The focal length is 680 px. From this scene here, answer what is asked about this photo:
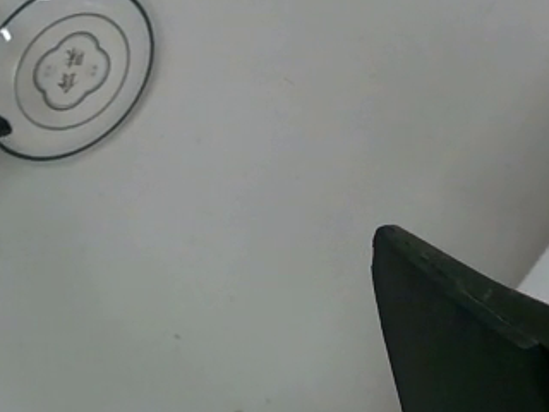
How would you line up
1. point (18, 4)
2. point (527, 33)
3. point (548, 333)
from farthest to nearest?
point (18, 4) → point (527, 33) → point (548, 333)

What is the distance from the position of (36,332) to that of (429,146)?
33.4 centimetres

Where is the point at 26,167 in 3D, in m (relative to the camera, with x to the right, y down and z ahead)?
(-0.218, -0.034, 0.577)

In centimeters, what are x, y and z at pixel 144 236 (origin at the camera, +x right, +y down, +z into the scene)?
(-10.3, 2.4, 53.1)

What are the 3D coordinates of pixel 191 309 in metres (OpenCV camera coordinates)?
(-0.062, 0.076, 0.506)

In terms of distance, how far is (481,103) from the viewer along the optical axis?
50.2 cm

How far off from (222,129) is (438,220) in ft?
0.59

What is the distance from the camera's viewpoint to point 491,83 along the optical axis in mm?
504

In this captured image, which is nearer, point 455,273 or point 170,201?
point 455,273

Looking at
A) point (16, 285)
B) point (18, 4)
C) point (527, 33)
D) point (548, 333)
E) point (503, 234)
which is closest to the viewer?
point (548, 333)

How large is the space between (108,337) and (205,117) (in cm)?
18.9

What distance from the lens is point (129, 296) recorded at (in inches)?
20.47

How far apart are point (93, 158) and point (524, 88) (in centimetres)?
33.9

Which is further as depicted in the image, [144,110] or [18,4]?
[18,4]

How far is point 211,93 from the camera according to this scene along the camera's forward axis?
21.84 inches

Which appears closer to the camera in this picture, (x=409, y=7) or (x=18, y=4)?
(x=409, y=7)

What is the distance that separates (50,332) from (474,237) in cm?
32.4

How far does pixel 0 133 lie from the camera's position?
505mm

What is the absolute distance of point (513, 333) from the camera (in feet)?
0.30

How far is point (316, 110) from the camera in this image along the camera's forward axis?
529mm

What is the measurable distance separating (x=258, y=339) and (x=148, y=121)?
0.20 metres

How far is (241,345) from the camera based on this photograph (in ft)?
1.61

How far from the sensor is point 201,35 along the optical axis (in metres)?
0.57
